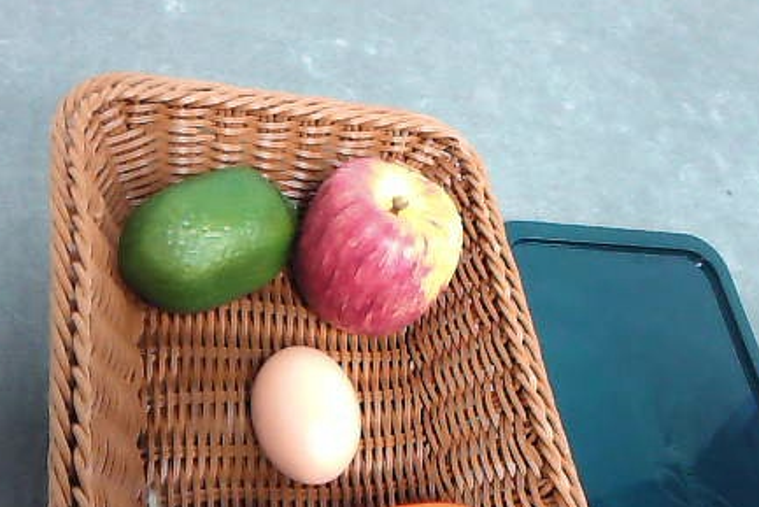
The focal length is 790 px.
Edge to edge, the red-and-yellow apple at (381, 239) spans 6.8 cm.
The width of the green fruit at (209, 239) is 5.1 cm.
To fit around the egg at (302, 397), the fingers should spread 4.4 cm.
